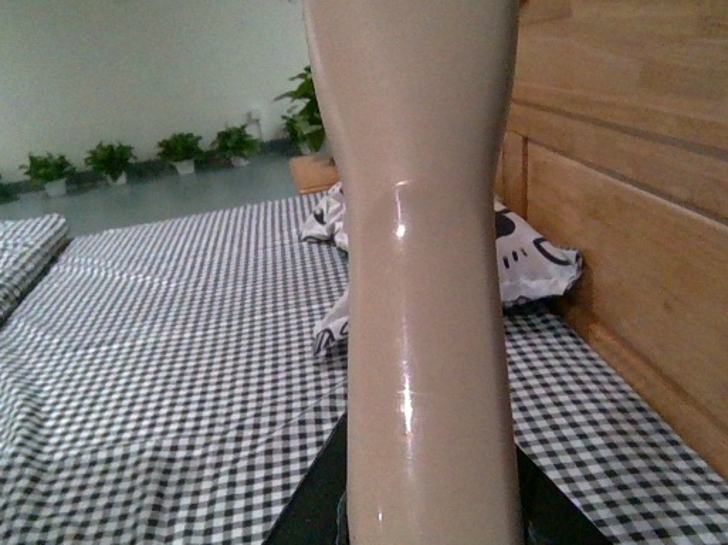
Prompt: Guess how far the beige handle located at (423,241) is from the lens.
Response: The beige handle located at (423,241) sits about 85 millimetres away.

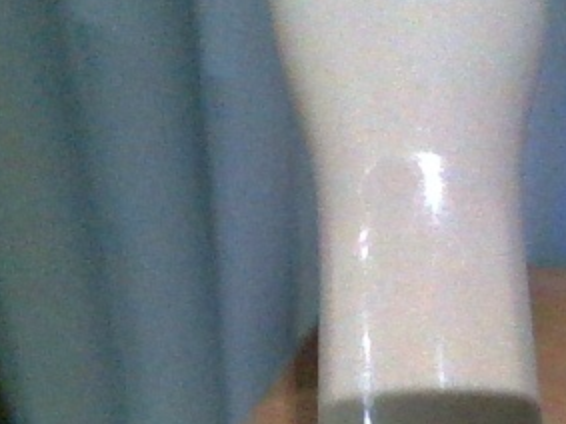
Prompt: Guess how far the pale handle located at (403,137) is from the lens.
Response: The pale handle located at (403,137) sits about 85 millimetres away.

